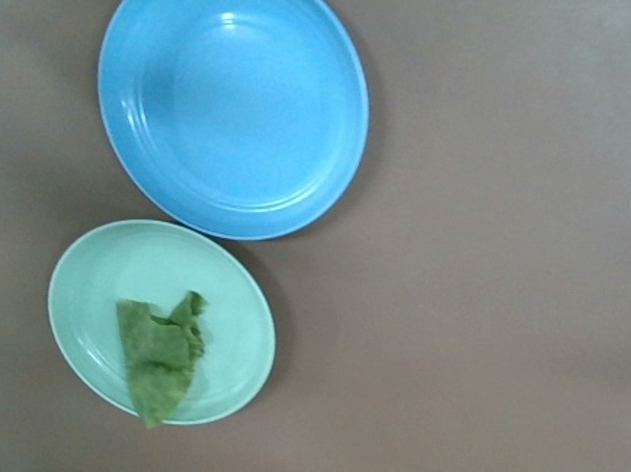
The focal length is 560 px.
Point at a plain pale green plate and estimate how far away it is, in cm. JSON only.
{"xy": [138, 260], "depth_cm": 48.6}
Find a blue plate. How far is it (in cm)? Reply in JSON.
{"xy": [233, 89], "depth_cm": 42.4}
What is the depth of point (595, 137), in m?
0.430
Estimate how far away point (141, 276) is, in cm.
49.3
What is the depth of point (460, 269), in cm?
47.9
